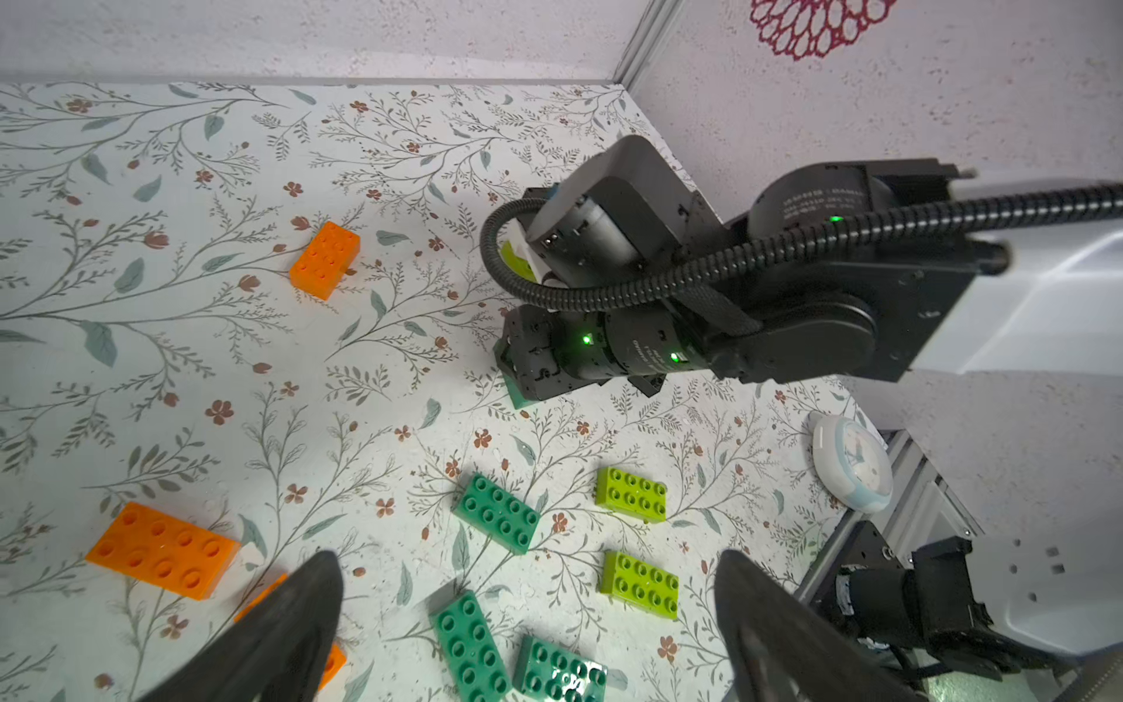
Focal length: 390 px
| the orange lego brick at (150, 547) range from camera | 0.229 meters |
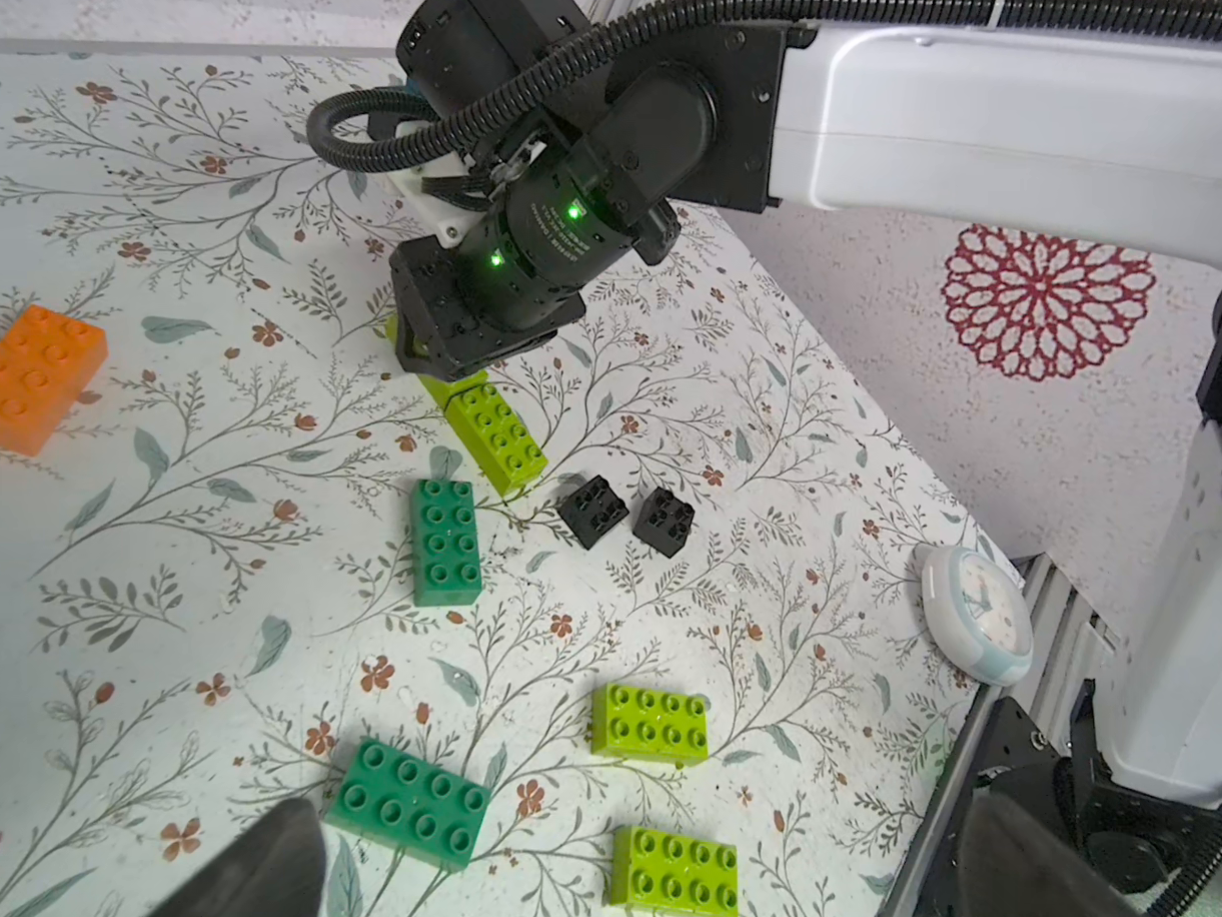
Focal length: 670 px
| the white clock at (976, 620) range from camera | 0.532 meters |
